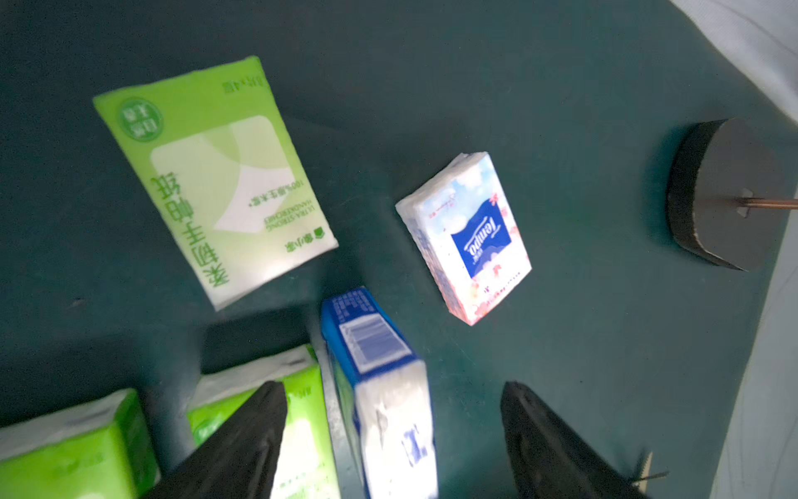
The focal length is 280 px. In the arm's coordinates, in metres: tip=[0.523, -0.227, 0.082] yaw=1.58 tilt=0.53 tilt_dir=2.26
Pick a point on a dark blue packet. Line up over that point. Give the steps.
Dark blue packet: pixel (367, 341)
Where the gripper would land: (395, 400)
Error right in the image ~ -0.006 m
Error up in the image ~ 0.017 m
Image right, in the arm's axes = (cos(yaw), sin(yaw)) = (cos(1.58), sin(1.58)) = (-0.009, 1.000)
Image up, in the arm's axes = (-sin(yaw), cos(yaw)) = (-1.000, -0.009)
Move = error right * image right + error up * image up = -0.006 * (-0.009, 1.000) + 0.017 * (-1.000, -0.009) = (-0.017, -0.006) m
New position = tip + move = (0.523, -0.227) + (-0.017, -0.006) = (0.506, -0.233) m
Distance to move = sqrt((-0.017)**2 + (-0.006)**2) = 0.018 m
Lined up already (within 0.02 m)? 0.018 < 0.02, so yes
